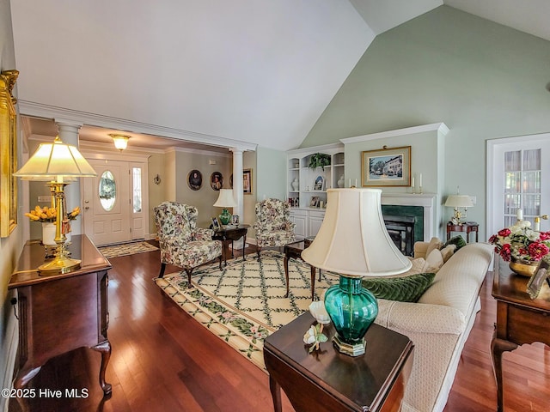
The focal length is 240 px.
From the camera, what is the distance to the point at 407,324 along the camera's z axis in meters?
1.20

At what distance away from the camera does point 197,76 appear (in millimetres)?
3580

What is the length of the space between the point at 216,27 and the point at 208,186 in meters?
4.14

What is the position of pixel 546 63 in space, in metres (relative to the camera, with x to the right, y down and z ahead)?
(3.61, -1.89, 3.26)

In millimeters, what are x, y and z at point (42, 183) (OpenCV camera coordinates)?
(-4618, -452, 4863)

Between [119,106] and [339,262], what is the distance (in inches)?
153

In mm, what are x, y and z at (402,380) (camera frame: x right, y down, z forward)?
(501, 686, 961)

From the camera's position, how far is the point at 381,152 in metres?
4.47

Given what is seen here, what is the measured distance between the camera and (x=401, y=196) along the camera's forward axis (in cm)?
417

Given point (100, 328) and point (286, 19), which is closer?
point (100, 328)

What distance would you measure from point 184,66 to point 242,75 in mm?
904

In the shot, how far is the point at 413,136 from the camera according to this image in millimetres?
4105

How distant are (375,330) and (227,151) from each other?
635 centimetres

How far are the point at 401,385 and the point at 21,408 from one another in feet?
6.85

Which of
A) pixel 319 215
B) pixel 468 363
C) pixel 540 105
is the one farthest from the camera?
pixel 319 215

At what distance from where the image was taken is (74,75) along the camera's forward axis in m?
2.88

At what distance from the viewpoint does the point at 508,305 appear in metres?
1.26

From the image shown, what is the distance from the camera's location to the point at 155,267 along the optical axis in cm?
408

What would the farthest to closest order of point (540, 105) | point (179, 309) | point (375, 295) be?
point (540, 105)
point (179, 309)
point (375, 295)

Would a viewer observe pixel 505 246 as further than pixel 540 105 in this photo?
No

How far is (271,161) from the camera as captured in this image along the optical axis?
5953mm

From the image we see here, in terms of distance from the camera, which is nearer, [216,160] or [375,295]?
[375,295]

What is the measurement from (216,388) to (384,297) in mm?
1226
